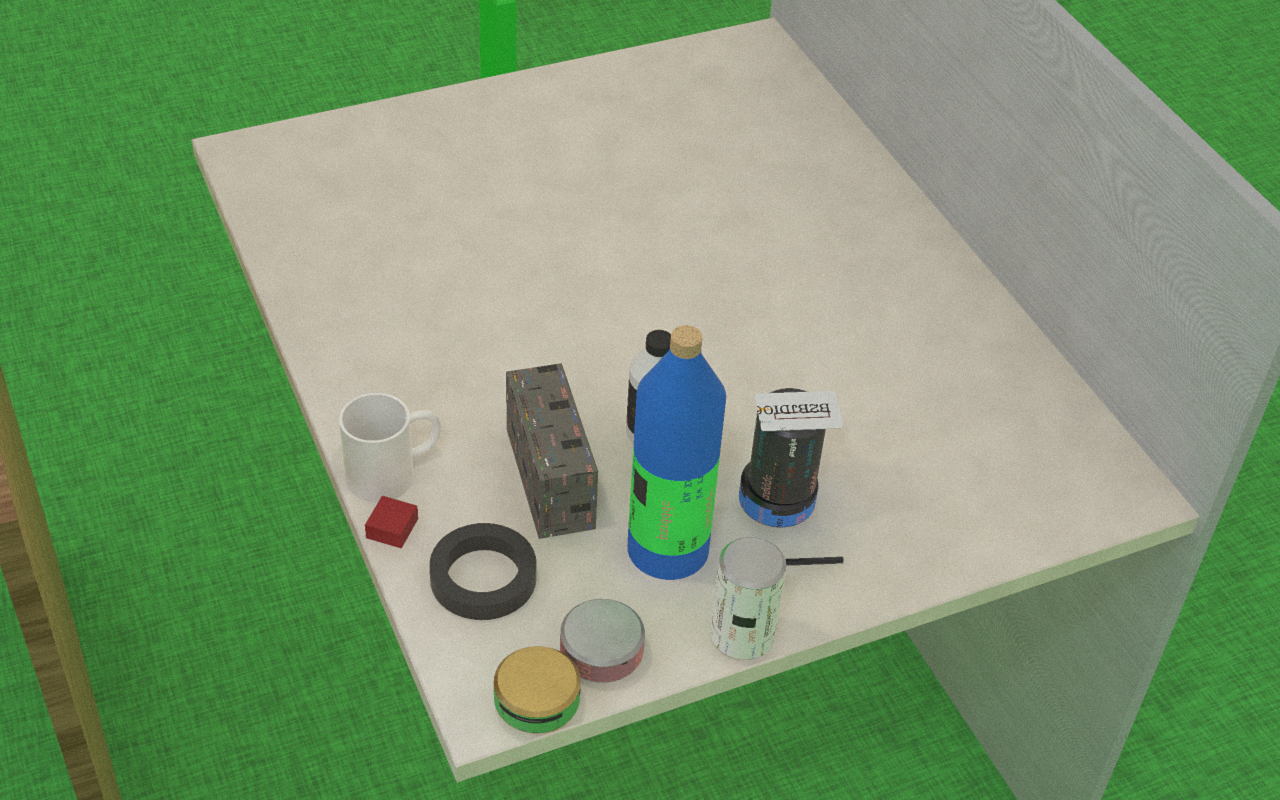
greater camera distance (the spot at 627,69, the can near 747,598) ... spot at 627,69
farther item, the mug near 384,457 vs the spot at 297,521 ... spot at 297,521
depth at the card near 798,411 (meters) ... 1.84
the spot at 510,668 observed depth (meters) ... 1.73
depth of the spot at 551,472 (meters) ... 1.84
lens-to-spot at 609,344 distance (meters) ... 2.12
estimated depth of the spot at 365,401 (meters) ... 1.91
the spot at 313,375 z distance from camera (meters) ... 2.06
